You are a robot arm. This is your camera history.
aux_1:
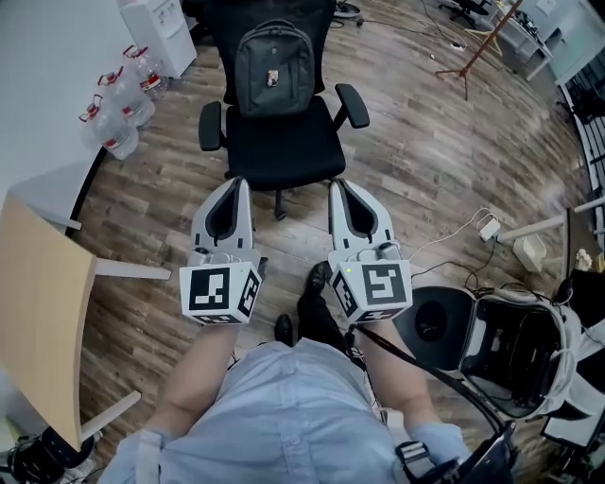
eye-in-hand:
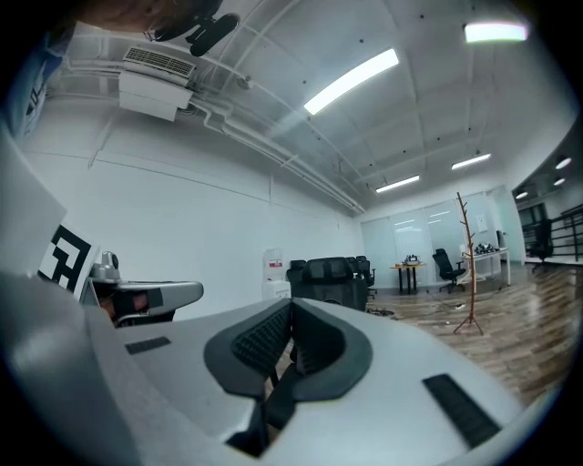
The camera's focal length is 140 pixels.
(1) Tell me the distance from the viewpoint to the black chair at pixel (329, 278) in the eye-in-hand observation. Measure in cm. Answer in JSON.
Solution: {"result_cm": 91}
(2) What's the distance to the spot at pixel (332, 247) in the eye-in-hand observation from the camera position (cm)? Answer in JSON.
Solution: {"result_cm": 331}
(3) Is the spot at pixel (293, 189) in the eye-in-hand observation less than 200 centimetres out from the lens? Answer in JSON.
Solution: {"result": false}
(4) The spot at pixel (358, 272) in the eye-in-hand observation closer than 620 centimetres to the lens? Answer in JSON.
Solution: {"result": true}
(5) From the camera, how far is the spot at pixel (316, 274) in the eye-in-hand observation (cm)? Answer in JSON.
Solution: {"result_cm": 94}
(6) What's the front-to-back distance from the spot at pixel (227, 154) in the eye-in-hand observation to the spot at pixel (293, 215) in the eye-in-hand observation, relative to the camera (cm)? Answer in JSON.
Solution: {"result_cm": 74}
